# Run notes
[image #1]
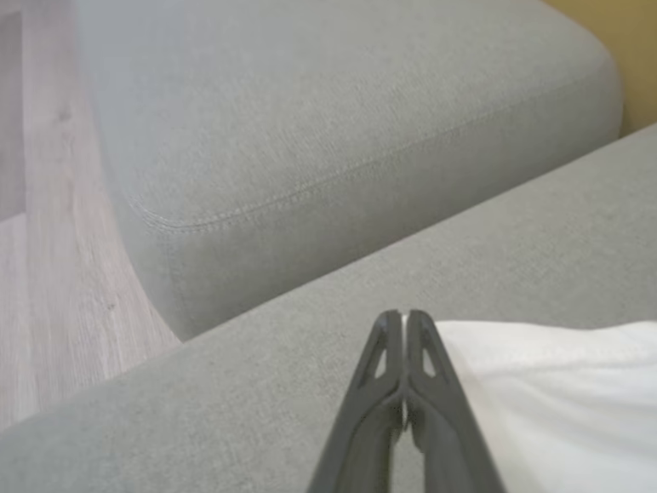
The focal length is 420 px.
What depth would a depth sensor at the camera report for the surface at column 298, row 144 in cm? 37.7cm
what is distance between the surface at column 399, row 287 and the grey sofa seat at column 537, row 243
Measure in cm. 8.9cm
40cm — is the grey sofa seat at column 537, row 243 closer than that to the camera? yes
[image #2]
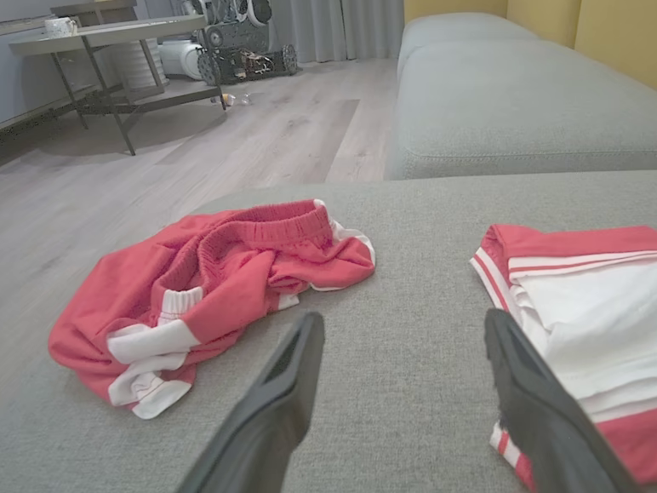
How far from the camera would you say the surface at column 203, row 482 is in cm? 6.1cm
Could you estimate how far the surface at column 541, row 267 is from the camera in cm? 24.4cm
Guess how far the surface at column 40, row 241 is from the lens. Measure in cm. 135.4cm
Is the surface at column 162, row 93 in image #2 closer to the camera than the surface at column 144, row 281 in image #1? no
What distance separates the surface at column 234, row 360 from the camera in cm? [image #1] 23.5cm
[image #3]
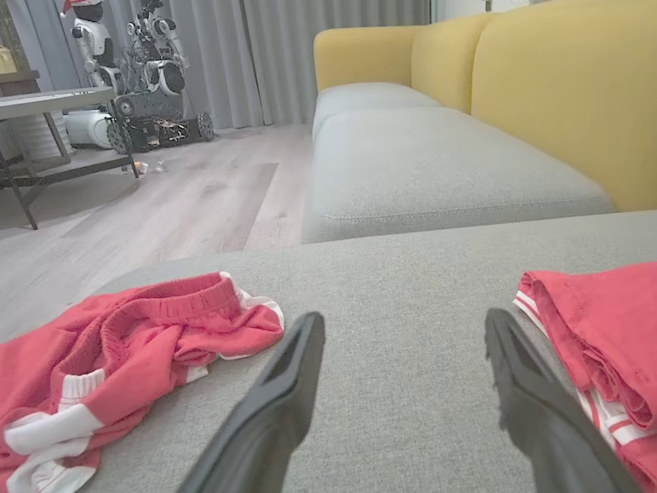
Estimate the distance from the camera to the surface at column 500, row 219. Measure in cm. 68.4cm
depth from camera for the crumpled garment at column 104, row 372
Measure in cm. 26.5cm
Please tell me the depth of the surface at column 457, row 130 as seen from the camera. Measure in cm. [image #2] 66.8cm
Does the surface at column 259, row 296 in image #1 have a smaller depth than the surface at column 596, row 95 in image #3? yes
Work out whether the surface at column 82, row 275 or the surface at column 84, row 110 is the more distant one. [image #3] the surface at column 84, row 110
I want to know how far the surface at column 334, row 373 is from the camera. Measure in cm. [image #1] 20.7cm
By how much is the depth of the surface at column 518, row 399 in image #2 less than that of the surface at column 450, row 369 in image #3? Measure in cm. 19.4cm
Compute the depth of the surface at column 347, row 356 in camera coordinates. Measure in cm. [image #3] 30.1cm
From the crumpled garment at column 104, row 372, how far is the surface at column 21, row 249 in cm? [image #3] 170.2cm
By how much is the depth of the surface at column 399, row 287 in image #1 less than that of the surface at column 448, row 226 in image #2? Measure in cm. 11.1cm
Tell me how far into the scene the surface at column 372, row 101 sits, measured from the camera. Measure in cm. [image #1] 39.6cm
